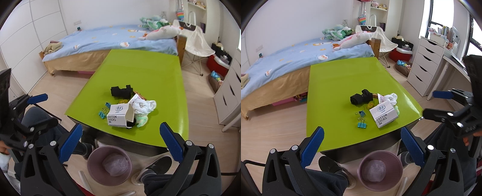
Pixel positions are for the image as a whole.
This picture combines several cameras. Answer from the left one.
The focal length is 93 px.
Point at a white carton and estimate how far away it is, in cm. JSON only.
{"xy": [120, 117], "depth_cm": 22.5}
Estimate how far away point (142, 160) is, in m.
0.49
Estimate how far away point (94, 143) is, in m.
0.57
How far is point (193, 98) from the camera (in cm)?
72.1
